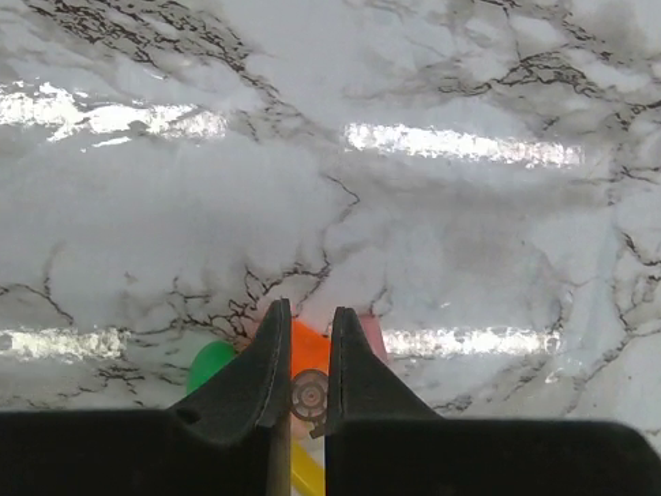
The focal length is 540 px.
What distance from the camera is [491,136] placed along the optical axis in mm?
203

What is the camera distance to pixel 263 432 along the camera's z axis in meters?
0.074

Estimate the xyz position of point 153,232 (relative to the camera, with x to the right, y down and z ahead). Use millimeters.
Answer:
(-60, -5, 182)

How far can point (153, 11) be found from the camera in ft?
0.570

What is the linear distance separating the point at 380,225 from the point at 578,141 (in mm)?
89

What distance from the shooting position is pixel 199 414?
76 millimetres

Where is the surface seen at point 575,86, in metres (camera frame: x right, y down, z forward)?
(0.097, -0.064, 0.208)

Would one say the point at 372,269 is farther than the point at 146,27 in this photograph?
Yes

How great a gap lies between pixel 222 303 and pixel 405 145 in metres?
0.088

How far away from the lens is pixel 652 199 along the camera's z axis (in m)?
0.222

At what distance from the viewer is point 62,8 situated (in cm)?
16.8

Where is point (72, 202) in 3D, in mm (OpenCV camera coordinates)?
(-84, -15, 176)

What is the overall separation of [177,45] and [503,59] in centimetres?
11.8

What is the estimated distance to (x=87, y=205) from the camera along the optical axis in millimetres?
177

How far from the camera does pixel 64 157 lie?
0.174 m

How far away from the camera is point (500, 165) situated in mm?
205

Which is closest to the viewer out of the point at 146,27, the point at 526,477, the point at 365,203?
the point at 526,477

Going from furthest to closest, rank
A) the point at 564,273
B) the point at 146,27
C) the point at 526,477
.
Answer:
the point at 564,273 > the point at 146,27 > the point at 526,477

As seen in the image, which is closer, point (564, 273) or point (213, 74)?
point (213, 74)

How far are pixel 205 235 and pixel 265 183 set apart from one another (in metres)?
0.027

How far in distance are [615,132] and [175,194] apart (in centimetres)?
17.4

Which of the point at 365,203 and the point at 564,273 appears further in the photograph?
the point at 564,273

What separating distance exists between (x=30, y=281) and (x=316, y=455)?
0.119 metres
